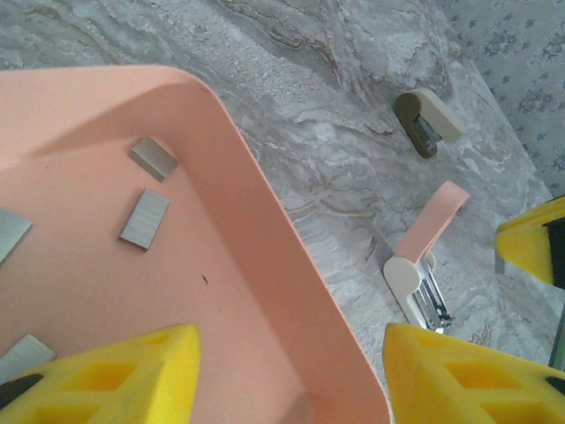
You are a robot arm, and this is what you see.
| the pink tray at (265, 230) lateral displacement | 1.2cm to the left |
